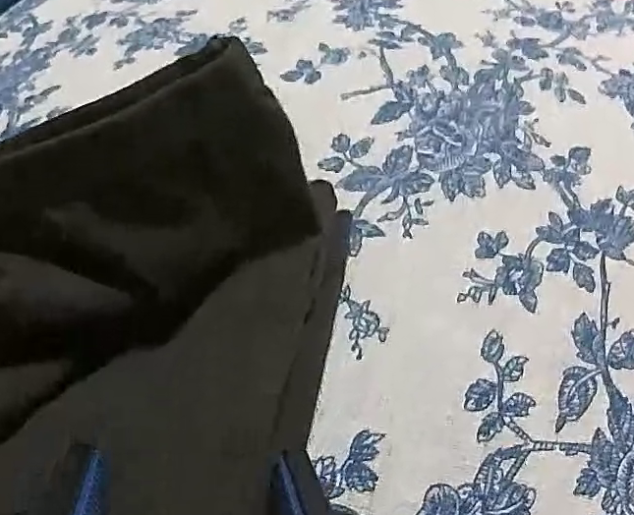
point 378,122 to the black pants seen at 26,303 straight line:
5.5 inches
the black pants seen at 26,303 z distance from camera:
4.7 inches
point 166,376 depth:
4.9 inches
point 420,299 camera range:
6.3 inches
